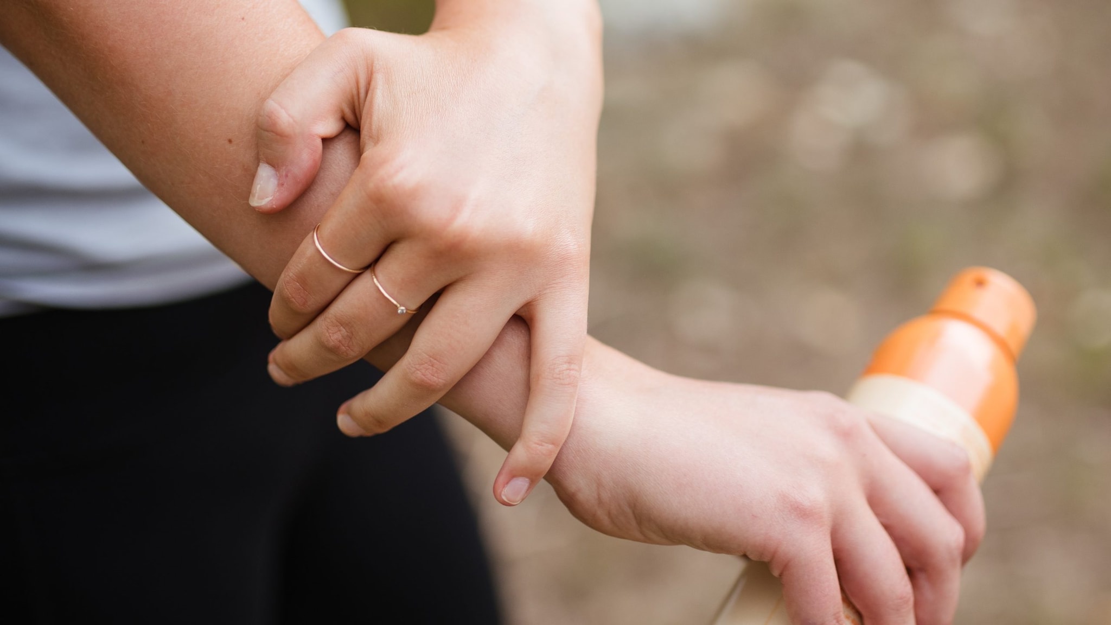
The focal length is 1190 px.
Measured from the camera, the orange bottle cap is 44.3 cm away.
